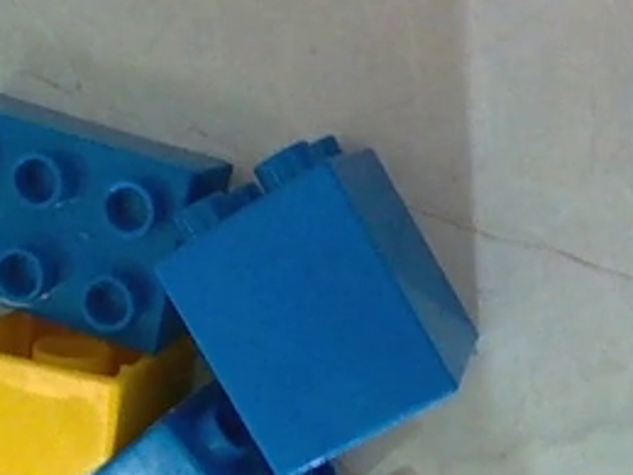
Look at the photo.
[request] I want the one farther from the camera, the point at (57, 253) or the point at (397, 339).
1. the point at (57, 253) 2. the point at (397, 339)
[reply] 1. the point at (57, 253)
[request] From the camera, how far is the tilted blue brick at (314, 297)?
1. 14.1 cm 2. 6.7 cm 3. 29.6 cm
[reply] 1. 14.1 cm
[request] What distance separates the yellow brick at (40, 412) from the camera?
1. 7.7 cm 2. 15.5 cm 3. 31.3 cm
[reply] 2. 15.5 cm
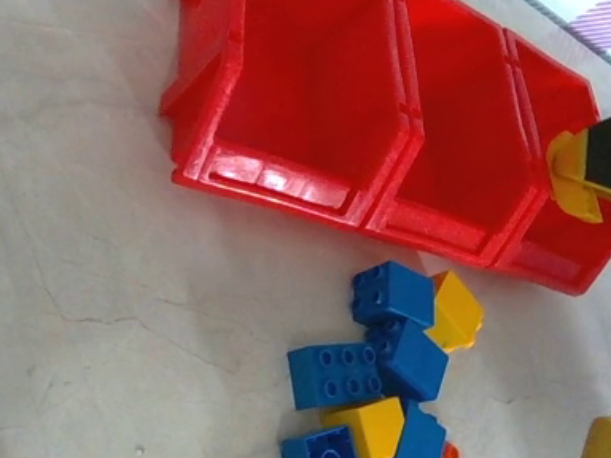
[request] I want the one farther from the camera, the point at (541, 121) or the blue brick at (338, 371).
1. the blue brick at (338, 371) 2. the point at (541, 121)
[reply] 2. the point at (541, 121)
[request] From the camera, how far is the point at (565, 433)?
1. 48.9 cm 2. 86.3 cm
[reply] 1. 48.9 cm
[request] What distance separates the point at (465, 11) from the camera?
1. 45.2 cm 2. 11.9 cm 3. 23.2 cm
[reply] 1. 45.2 cm
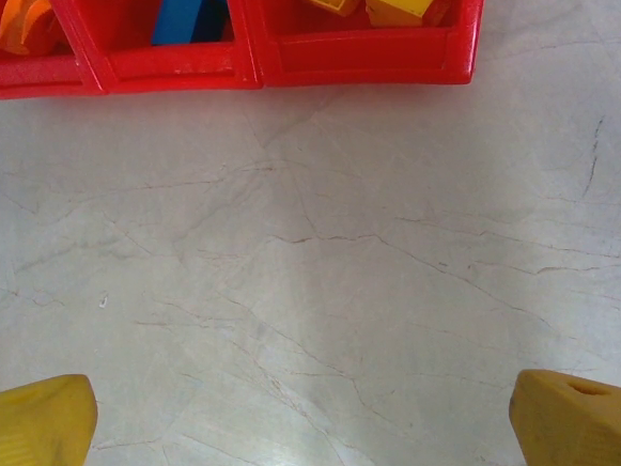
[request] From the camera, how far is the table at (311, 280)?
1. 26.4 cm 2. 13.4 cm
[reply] 1. 26.4 cm
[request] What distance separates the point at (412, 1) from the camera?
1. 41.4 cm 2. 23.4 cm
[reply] 2. 23.4 cm
